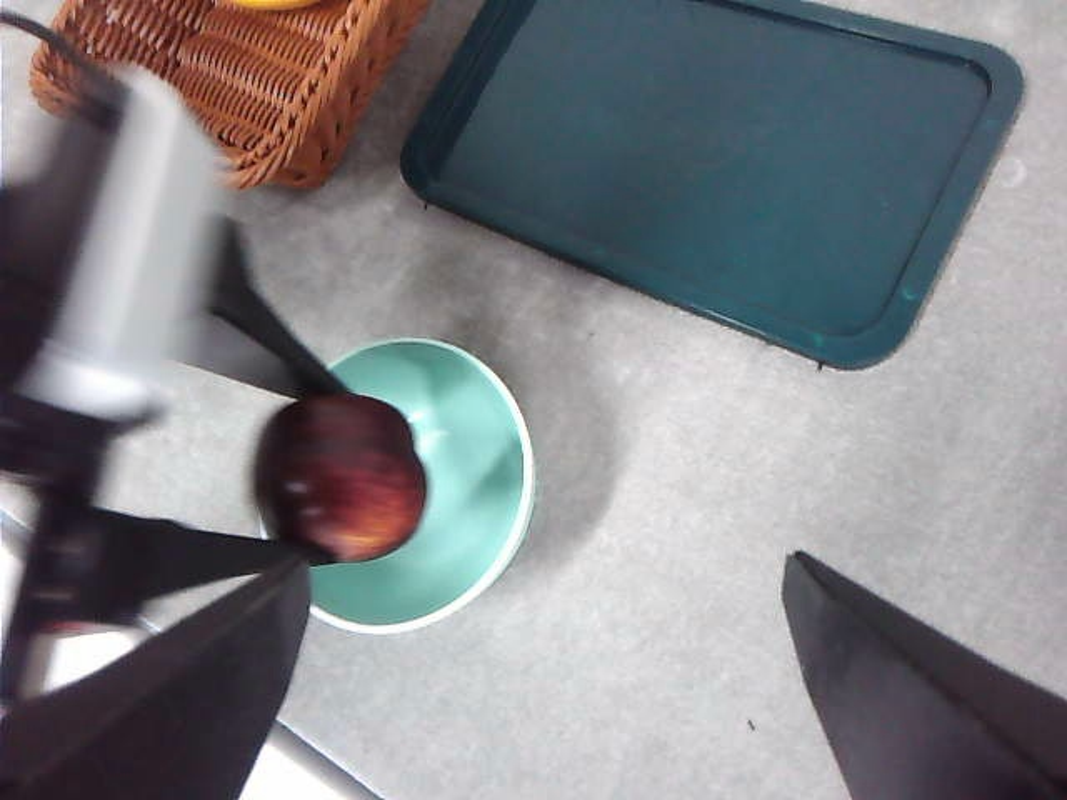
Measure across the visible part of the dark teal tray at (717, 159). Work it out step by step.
Physical size ≈ 27.3 cm
Edge pixels: (468, 29), (962, 227)
Size in pixels = sqrt((962 - 468)^2 + (227 - 29)^2) = 532 px
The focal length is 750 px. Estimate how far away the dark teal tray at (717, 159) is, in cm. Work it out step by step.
Depth = focal length * physical size / size in pixels = 750 * 27.3 / 532 = 38.5 cm
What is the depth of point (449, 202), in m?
0.393
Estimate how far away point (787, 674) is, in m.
0.301
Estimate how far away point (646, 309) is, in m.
0.355
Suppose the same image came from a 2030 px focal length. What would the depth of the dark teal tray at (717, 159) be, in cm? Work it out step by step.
Depth = focal length * physical size / size in pixels = 2030 * 27.3 / 532 = 104.2 cm
